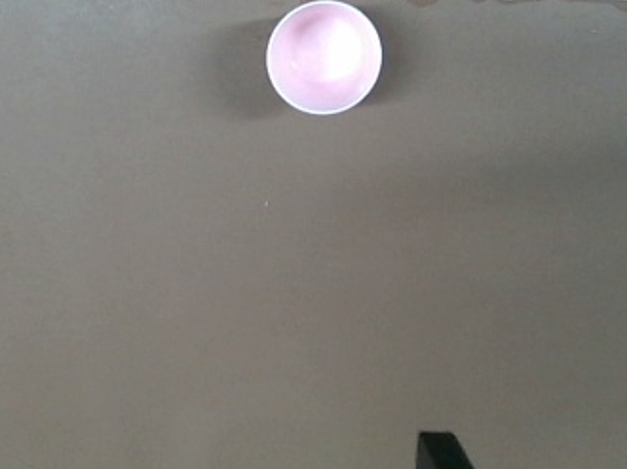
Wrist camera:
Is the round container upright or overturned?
Upright
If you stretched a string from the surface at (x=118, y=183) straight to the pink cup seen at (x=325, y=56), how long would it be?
0.200 metres
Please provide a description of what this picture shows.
The picture shows a round, pale pink cup or bowl near the top of a plain greyish-brown surface, with a small part of a black object visible at the bottom edge.
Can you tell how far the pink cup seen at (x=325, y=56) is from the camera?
0.561 metres
